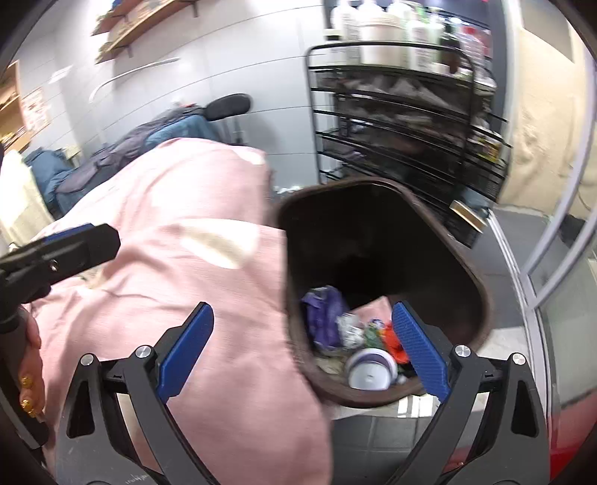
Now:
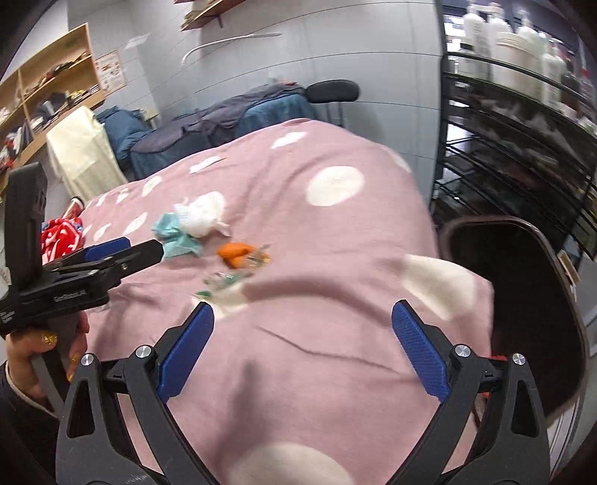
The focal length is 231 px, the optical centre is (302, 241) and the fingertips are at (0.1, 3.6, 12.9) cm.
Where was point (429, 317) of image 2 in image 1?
[198, 263]
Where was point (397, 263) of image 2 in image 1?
[176, 227]
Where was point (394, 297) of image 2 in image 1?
[168, 250]
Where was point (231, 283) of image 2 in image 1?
[97, 270]
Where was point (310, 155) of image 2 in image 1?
[165, 167]
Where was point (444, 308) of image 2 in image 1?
[228, 258]
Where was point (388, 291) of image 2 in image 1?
[164, 247]
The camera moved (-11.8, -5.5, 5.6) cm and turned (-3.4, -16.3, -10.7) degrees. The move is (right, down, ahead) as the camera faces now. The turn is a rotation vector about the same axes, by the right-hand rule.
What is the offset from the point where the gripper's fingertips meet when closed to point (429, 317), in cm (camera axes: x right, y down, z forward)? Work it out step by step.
Match in image 1: (198, 263)
Lens distortion: too large to triangulate
Depth ≈ 13.1 cm
Right of the camera ≈ 8.5 cm
Down from the camera ≈ 5.1 cm
Offset = (right, down, depth) - fingertips = (8.5, 5.1, 13.1) - (0.1, 3.6, 12.9) = (8.4, 1.5, 0.2) cm
Between the fingers? no
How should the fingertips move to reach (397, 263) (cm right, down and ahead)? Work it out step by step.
Match in image 1: (176, 227)
Lens distortion: too large to triangulate
Depth ≈ 15.0 cm
Right of the camera ≈ 6.6 cm
Down from the camera ≈ 1.6 cm
Offset = (right, down, depth) - fingertips = (6.6, 1.6, 15.0) - (0.1, 3.6, 12.9) = (6.5, -2.0, 2.1) cm
Between the fingers? no
